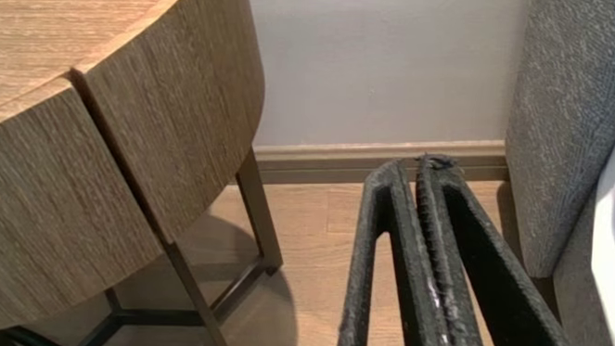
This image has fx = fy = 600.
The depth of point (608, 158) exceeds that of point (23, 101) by 277 mm.
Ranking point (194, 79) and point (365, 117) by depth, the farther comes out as point (365, 117).
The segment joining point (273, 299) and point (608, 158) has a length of 572 mm.
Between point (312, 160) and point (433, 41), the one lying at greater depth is point (312, 160).
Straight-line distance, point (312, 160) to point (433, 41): 320 mm.
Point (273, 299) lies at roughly 981 mm from the camera.
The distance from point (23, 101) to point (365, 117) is 736 mm.
